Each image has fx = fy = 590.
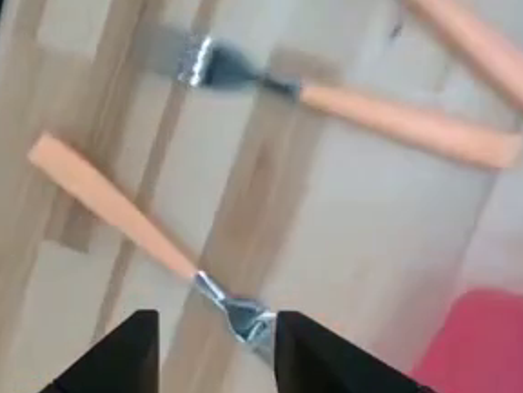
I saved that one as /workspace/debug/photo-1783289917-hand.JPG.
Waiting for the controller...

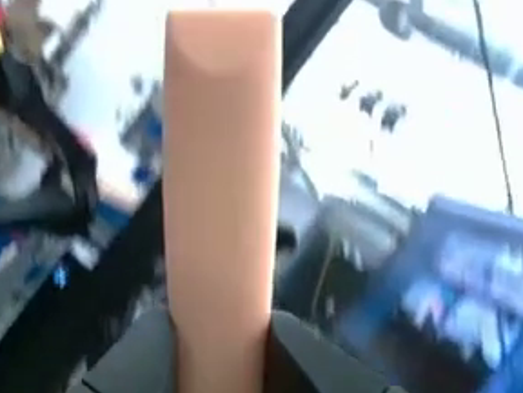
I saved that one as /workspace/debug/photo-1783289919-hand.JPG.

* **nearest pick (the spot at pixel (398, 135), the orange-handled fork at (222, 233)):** the orange-handled fork at (222, 233)
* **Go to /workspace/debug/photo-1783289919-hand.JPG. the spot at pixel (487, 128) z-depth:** 3.450 m
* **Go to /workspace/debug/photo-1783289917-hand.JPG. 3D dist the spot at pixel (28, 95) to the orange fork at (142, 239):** 0.098 m
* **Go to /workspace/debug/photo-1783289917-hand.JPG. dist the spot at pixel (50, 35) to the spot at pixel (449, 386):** 0.287 m
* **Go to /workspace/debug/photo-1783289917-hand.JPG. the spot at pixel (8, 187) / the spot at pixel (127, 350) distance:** 0.255 m
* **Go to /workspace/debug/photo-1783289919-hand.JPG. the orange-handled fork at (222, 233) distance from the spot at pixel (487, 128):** 3.583 m
